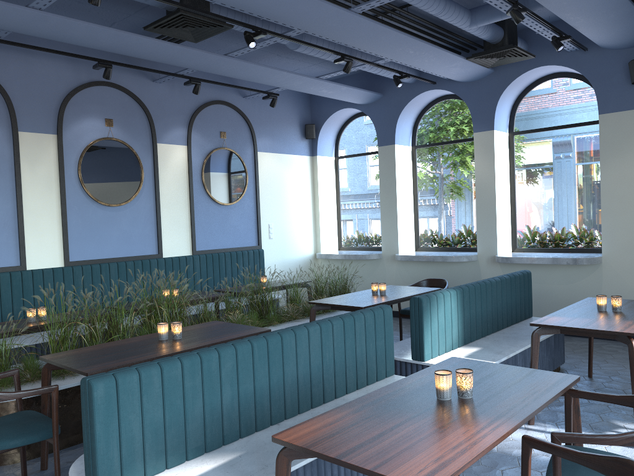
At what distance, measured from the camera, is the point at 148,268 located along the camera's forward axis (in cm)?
713

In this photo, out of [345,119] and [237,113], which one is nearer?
[237,113]

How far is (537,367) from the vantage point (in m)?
4.04

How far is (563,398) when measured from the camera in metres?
4.60

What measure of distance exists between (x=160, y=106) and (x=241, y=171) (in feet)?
5.17

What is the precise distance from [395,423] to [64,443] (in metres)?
2.87

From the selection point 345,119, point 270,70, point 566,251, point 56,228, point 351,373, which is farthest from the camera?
point 345,119

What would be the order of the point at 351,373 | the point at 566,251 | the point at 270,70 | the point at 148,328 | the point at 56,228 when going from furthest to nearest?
the point at 566,251 > the point at 270,70 > the point at 56,228 > the point at 148,328 > the point at 351,373

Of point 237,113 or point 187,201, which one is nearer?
point 187,201

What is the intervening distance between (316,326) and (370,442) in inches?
52.3

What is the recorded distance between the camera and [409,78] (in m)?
7.24

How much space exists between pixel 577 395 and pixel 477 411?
0.67 m

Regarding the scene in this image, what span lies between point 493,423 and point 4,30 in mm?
5465

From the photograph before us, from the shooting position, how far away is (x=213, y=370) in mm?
2733

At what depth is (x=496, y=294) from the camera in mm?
5191

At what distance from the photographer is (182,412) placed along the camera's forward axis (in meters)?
2.60

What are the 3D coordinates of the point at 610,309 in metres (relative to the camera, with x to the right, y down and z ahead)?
(2.38, 0.58, 4.44)

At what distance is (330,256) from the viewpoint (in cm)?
904

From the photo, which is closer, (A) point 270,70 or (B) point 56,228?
(B) point 56,228

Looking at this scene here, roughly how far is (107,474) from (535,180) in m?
6.74

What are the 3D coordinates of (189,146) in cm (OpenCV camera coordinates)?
(-178, -128, 768)

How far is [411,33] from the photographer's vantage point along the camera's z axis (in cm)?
668

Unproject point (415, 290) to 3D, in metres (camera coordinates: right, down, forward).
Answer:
(1.08, 0.58, 6.01)
